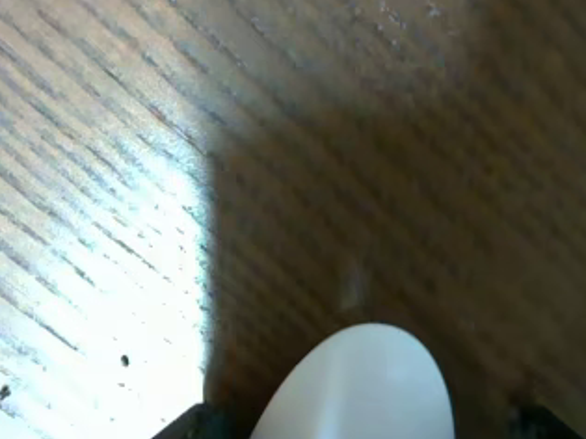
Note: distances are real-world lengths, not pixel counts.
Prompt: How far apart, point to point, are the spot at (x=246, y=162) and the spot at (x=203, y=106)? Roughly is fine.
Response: About 9 mm.

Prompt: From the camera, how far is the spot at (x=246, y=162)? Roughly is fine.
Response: About 84 mm.

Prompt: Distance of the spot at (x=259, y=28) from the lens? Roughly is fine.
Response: About 79 mm.

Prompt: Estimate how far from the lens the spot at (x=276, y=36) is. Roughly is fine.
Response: About 79 mm.

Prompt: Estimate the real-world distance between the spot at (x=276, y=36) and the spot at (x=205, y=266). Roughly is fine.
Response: About 34 mm.

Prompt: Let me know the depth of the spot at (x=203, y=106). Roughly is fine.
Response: About 83 mm.

